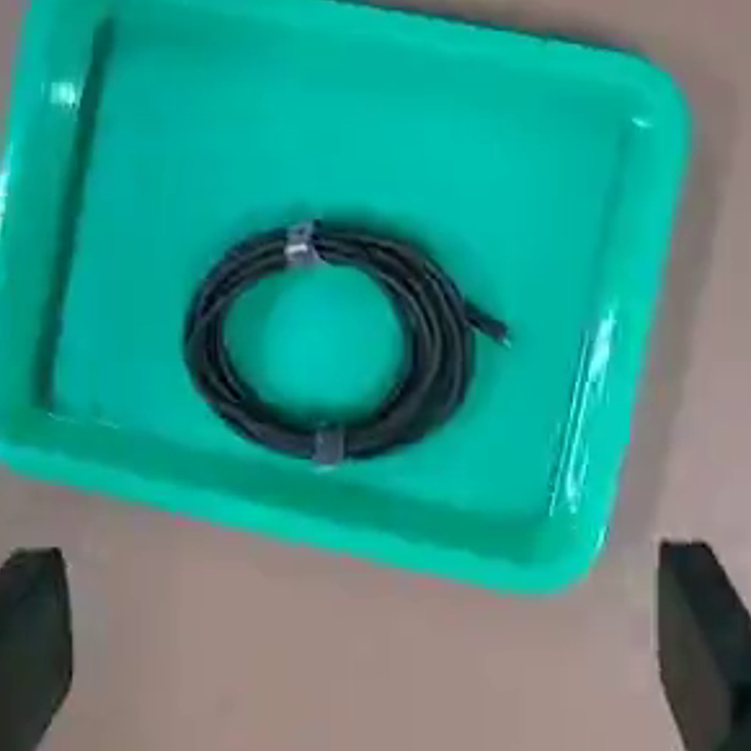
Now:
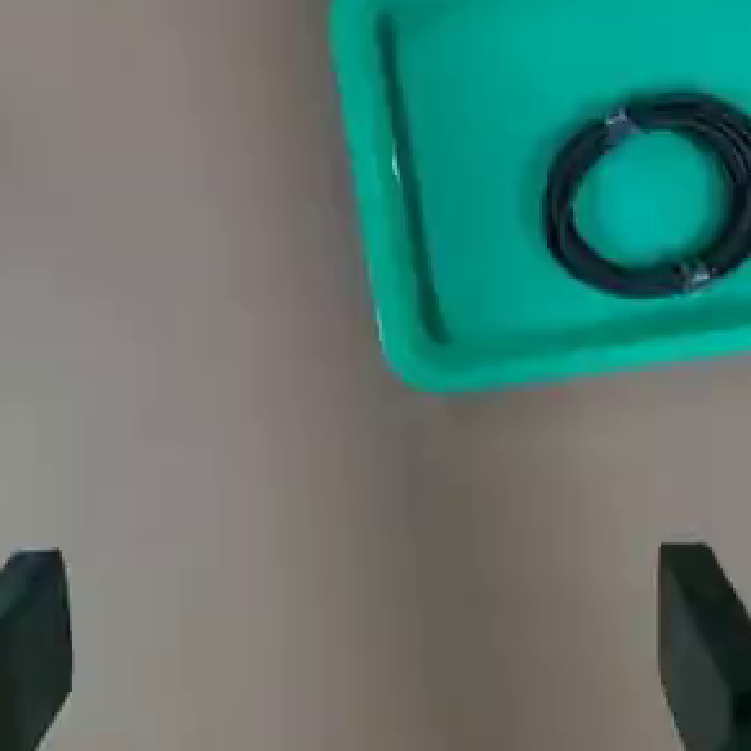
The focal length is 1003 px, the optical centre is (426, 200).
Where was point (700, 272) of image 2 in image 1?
[336, 445]
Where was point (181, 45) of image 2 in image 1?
out of view
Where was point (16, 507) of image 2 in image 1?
out of view
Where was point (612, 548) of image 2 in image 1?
[145, 708]
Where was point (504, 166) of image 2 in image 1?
[179, 240]
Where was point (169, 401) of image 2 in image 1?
out of view
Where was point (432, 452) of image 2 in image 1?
out of view
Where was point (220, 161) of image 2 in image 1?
out of view
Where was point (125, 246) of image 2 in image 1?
out of view
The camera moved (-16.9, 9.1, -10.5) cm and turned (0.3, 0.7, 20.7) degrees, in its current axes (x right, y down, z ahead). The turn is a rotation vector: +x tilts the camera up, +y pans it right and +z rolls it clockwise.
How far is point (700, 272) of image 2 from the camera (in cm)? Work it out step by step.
In image 1: (336, 445)
Lens distortion: small
Without the rotation = (336, 445) rotated by (-0.3, -0.7, -20.7) degrees = (417, 469)
Disparity in x = 417 - 700 = -283 px
Pixels from centre = 417 - 426 = -9 px
Depth = (focal length * move right - pixels from centre * move ahead) / disparity = (1003 * (-16.9) - (-9) * (-10.5)) / (-283) = (-16950.7 - 94.5) / (-283) = -17045.2 / (-283) = 60.2 cm
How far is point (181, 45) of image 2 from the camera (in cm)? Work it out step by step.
In image 1: out of view, so can't triangulate
Depth by eye: about 64.0 cm
